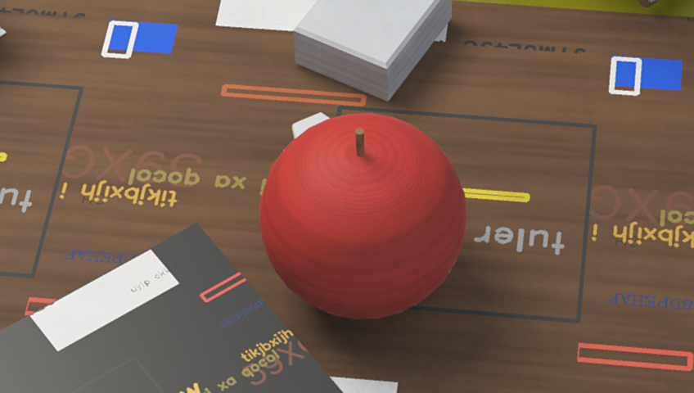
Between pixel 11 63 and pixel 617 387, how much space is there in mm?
239

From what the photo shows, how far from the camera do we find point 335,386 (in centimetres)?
72.2

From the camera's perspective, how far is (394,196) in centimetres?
73.1

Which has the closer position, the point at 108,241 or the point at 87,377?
the point at 87,377

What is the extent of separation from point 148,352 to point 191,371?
1.5cm

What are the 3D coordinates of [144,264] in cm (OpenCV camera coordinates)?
(-6.1, 2.0, 75.3)

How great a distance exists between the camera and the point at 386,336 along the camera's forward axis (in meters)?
0.766

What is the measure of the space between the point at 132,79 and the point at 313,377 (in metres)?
0.159

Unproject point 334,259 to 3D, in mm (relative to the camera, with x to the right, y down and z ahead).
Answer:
(-4, 19, 732)

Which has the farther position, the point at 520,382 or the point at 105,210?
the point at 105,210

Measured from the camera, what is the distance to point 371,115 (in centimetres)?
75.6

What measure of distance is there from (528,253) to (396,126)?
0.068 m

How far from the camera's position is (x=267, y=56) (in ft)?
2.765

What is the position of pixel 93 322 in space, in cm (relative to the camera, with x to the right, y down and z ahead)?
(-7.5, 3.7, 74.0)

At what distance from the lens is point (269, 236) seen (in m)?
0.747

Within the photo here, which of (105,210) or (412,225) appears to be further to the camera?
(105,210)

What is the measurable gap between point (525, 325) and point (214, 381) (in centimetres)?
10.4

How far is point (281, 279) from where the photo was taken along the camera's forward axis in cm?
75.9

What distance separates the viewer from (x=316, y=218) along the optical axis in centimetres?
73.2

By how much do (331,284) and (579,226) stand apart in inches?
3.81

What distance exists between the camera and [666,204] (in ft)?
2.612
